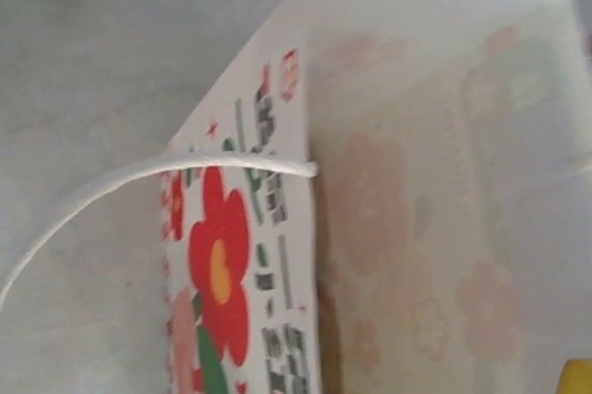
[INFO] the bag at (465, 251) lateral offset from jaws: right: 4.1 inches
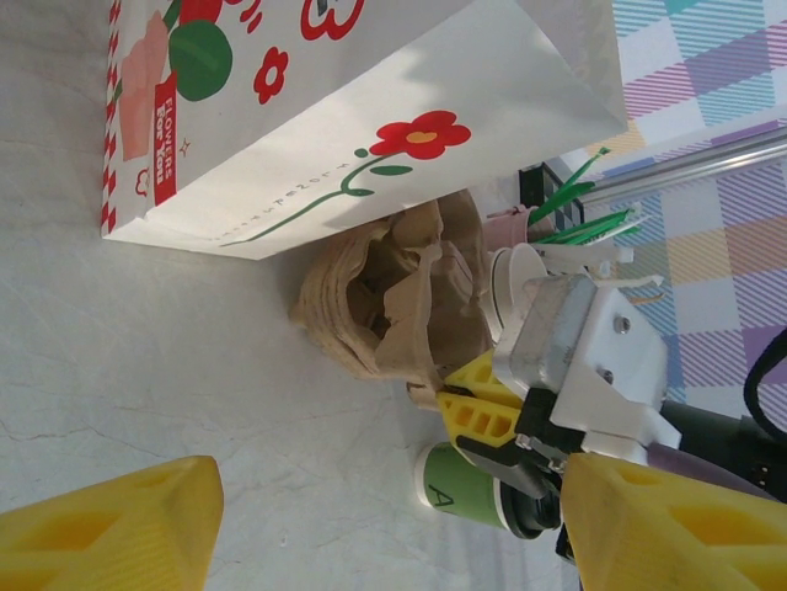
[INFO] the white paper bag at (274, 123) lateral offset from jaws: left: 1.6 inches
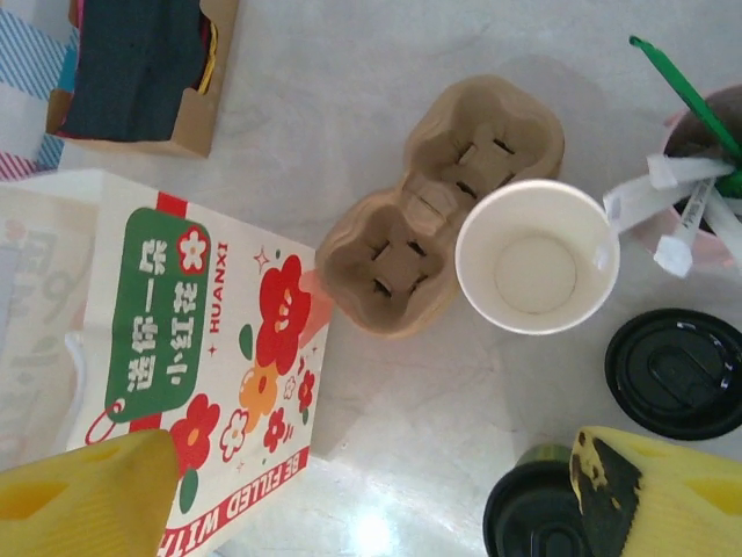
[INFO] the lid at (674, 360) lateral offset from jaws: right: 8.7 inches
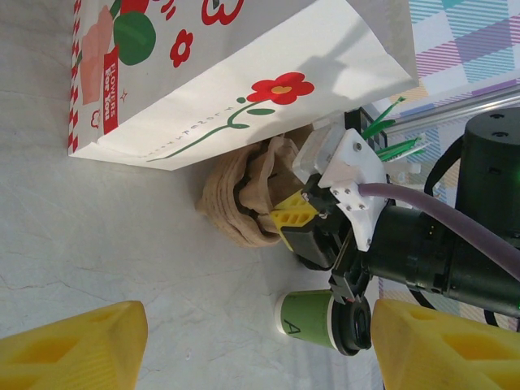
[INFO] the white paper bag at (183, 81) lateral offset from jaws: left: 1.6 inches
